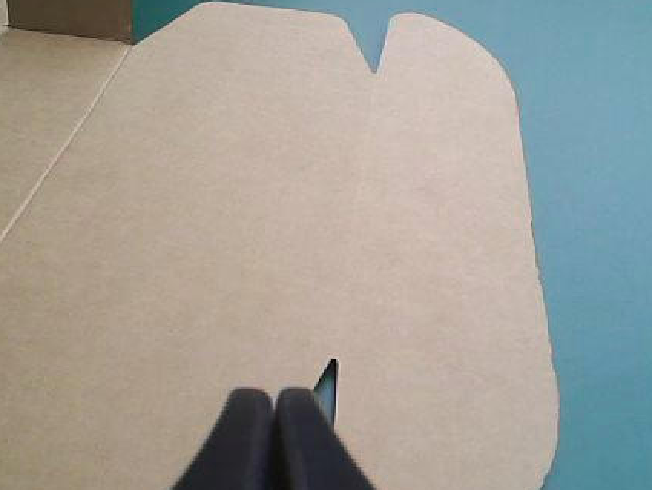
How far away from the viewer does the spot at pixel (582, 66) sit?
Approx. 59.4 centimeters
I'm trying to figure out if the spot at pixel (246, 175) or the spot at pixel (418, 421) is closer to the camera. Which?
The spot at pixel (418, 421)
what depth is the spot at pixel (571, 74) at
Approx. 58.1 centimeters
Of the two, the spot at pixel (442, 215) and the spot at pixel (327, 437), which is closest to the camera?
The spot at pixel (327, 437)
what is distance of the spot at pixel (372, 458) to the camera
Approx. 31.3 centimeters
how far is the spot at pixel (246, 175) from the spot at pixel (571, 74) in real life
Approx. 27.8 centimeters
